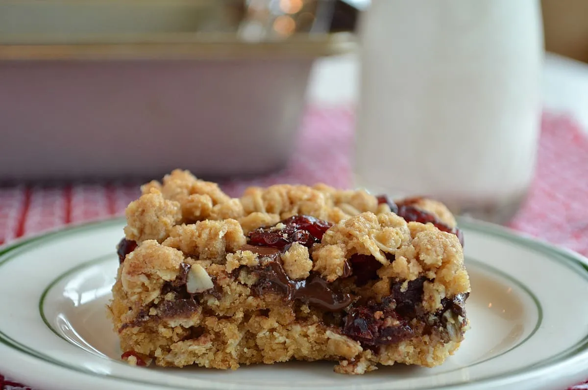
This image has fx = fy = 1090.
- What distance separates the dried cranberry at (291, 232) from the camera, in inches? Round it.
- 8 in.
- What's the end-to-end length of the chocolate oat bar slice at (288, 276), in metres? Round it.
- 0.06 m.
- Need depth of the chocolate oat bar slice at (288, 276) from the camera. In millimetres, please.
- 197 mm.
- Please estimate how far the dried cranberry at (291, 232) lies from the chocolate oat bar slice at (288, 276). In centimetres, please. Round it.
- 1 cm.
